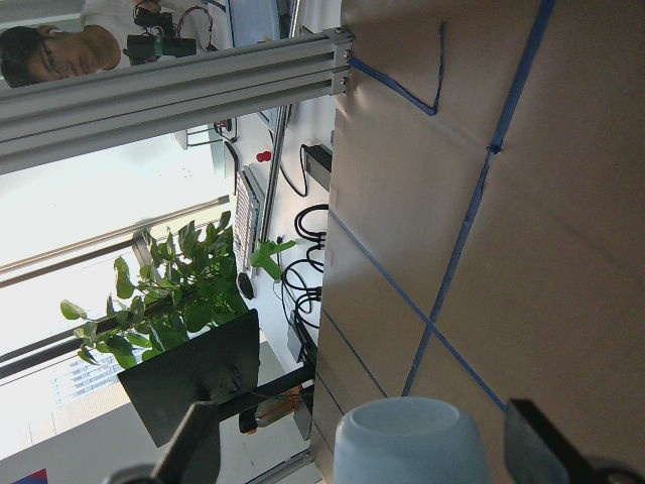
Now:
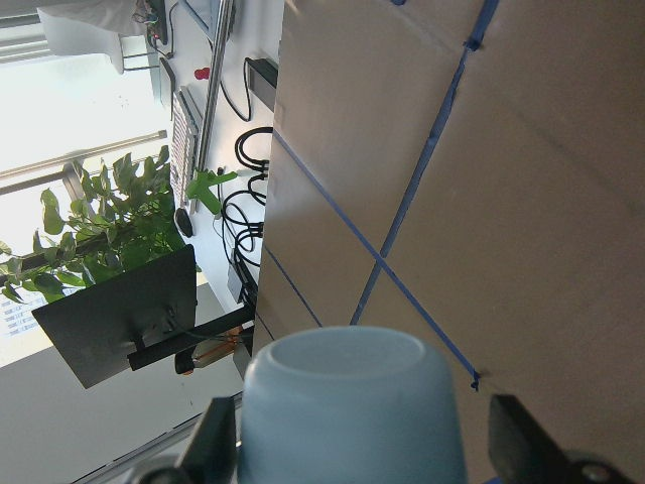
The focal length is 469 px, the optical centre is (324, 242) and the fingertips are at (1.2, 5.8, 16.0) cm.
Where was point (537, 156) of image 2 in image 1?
[557, 238]
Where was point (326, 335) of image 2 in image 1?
[390, 404]
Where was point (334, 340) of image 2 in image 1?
[396, 408]
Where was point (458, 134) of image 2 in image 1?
[489, 218]
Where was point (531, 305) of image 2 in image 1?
[566, 366]
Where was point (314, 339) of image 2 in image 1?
[382, 407]
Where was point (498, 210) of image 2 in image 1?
[529, 282]
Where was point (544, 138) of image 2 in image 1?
[561, 223]
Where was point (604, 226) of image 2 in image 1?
[619, 298]
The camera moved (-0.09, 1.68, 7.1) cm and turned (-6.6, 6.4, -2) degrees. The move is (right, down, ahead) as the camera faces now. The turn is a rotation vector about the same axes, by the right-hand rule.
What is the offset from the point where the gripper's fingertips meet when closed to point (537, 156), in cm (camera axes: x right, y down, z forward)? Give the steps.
In image 1: (557, 238)
Lens distortion: small
Corrected for the turn = (557, 238) rotated by (6.6, -6.4, 2) degrees = (497, 192)
Parallax in x = 497 - 537 = -40 px
Pixels from centre = 497 - 324 = 173 px
Depth = (focal length * move right - pixels from centre * move ahead) / parallax = (469 * (-0.09) - 173 * 7.1) / (-40) = (-42.21 - 1228.3) / (-40) = -1270.51 / (-40) = 31.8 cm
Right of the camera = (x - centre x) * depth / focal length = (537 - 324) * 31.8 / 469 = 14.4 cm
Down from the camera = (y - centre y) * depth / focal length = (156 - 242) * 31.8 / 469 = -5.8 cm
Offset = (right, down, depth) - fingertips = (14.4, -5.8, 31.8) - (1.2, 5.8, 16.0) = (13.2, -11.6, 15.8) cm
Would closing now pinch that exact spot? no
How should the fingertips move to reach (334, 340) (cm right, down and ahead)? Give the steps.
In image 1: (396, 408)
Lens distortion: small
Corrected for the turn = (396, 408) rotated by (6.6, -6.4, 2) degrees = (337, 349)
Parallax in y = 349 - 340 = 9 px, too small to triangulate
Depth by eye ~ 14.0 cm
Right of the camera = (x - centre x) * depth / focal length = (334 - 324) * 14.0 / 469 = 0.3 cm
Down from the camera = (y - centre y) * depth / focal length = (340 - 242) * 14.0 / 469 = 2.9 cm
Offset = (right, down, depth) - fingertips = (0.3, 2.9, 14.0) - (1.2, 5.8, 16.0) = (-0.9, -2.9, -2.0) cm
Would closing now pinch that exact spot? no
